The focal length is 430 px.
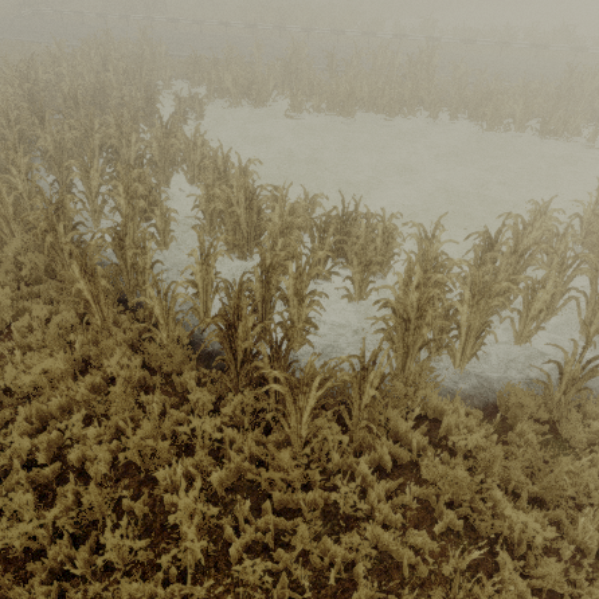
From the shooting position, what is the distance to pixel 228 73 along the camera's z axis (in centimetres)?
1778

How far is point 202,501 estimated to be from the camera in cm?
480

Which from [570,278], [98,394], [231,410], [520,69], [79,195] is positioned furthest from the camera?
[520,69]

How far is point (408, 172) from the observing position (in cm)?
1397

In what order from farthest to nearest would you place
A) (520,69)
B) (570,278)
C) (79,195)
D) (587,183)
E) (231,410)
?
(520,69) > (587,183) > (79,195) > (570,278) > (231,410)

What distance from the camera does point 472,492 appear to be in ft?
16.2

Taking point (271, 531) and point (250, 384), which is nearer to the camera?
point (271, 531)

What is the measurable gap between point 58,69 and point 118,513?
55.0 ft

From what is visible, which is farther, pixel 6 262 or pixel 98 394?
pixel 6 262

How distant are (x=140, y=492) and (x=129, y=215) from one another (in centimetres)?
528

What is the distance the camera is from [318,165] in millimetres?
14210

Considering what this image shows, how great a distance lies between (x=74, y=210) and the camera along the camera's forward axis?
744cm

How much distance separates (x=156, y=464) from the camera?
5077 mm

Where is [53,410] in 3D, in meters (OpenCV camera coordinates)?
(-3.17, 1.42, 5.53)

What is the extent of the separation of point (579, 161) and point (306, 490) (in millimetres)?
15668

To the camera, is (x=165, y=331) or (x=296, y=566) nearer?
(x=296, y=566)

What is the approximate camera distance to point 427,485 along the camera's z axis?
5.14 metres

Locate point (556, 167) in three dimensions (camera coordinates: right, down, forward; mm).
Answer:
(8788, -4545, 14665)

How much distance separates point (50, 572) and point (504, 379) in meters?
6.28

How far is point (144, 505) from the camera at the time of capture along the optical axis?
16.2 feet

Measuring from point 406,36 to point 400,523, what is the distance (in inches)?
1146

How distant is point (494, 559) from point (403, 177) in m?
11.4
